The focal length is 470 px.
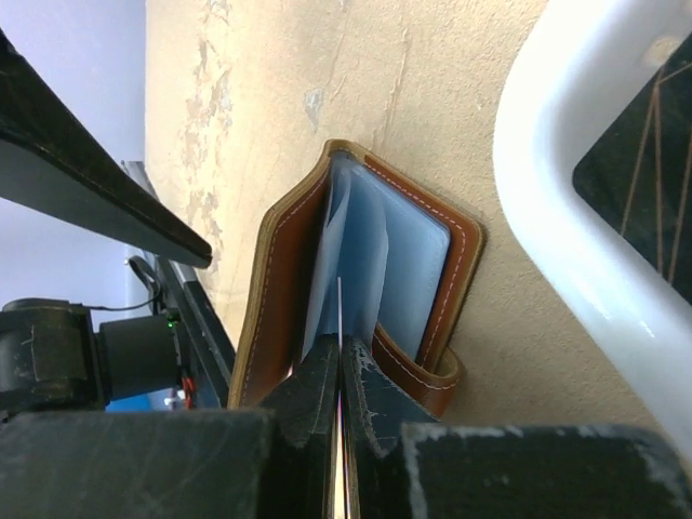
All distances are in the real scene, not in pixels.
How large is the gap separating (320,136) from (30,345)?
0.250 meters

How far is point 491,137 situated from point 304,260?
0.061 meters

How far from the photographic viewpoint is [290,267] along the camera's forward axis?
0.435 ft

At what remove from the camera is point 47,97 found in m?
0.113

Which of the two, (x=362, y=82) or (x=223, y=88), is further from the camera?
(x=223, y=88)

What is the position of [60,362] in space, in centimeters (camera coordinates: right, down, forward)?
(-19.2, 6.9, 31.2)

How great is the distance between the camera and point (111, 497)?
30mm

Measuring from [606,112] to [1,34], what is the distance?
0.123 metres

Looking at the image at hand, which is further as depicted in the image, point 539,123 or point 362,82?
point 362,82

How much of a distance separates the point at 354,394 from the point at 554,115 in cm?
6.0

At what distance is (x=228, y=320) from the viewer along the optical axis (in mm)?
322

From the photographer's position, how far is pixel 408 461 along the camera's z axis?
32 mm

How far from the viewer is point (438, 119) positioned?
0.454ft

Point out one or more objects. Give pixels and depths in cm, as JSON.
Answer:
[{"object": "white tray", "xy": [573, 238], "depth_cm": 6.4}, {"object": "thin pale credit card", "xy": [340, 308], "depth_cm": 14.2}, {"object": "card holder", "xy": [276, 270], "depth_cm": 12.8}, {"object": "table", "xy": [314, 65], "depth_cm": 19.4}]

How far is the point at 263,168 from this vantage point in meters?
0.248

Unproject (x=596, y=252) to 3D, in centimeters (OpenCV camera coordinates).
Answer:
(3.3, -0.1, 6.2)

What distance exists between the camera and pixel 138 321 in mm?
372

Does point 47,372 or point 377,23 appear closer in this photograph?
point 377,23
